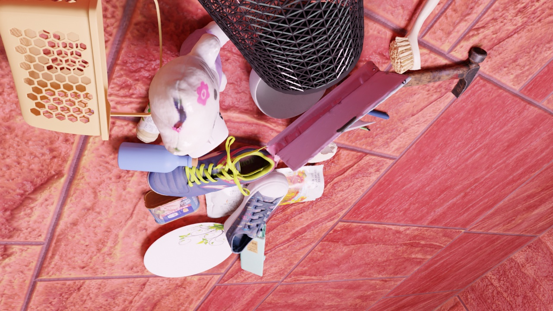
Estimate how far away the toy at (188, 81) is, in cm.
54.2
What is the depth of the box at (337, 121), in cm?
66.0
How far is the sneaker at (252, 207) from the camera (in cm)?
86.4
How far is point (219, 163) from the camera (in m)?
0.703
